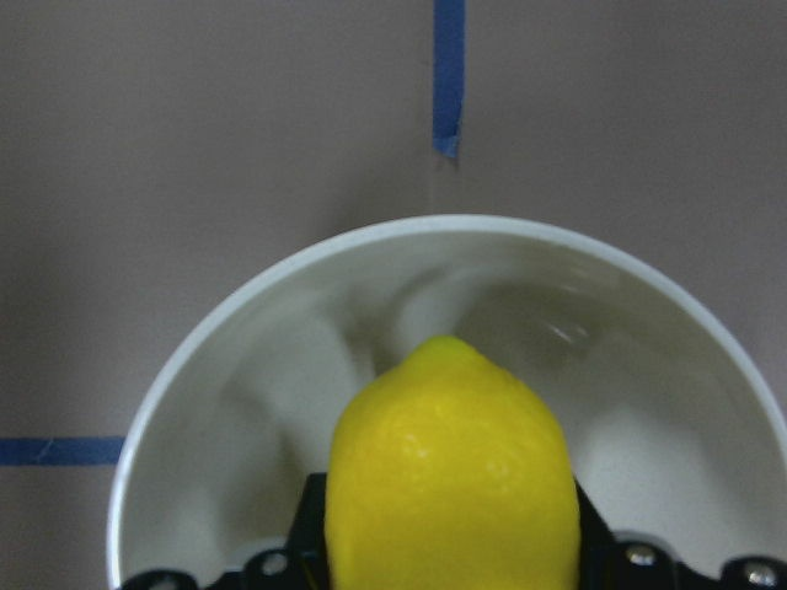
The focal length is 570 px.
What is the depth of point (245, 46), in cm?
17.9
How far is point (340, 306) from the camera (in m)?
0.18
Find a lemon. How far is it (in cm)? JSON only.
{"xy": [451, 492], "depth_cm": 11.8}
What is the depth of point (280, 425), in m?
0.19
